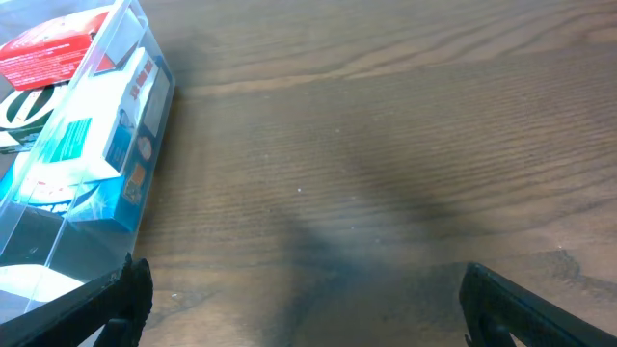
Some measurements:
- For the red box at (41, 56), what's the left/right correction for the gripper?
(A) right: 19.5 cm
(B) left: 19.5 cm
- (B)
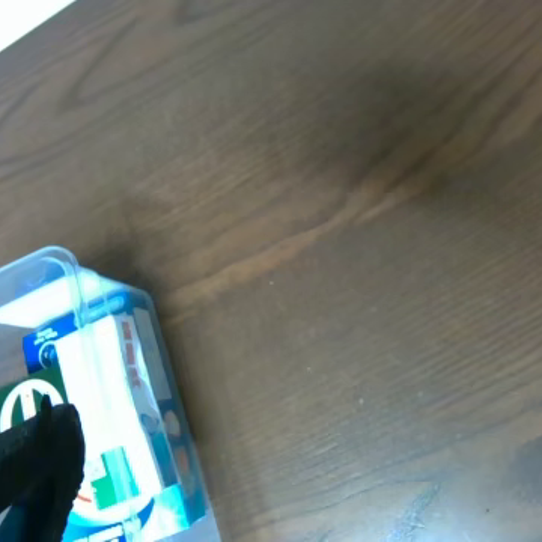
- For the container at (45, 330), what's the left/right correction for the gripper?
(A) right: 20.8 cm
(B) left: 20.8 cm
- (B)
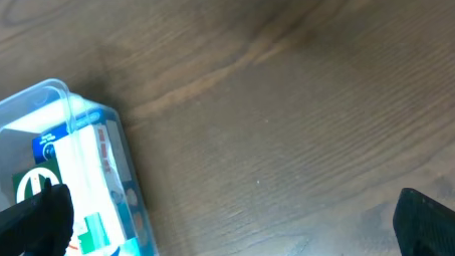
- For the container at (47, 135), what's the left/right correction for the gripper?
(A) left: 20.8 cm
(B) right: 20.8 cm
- (A)
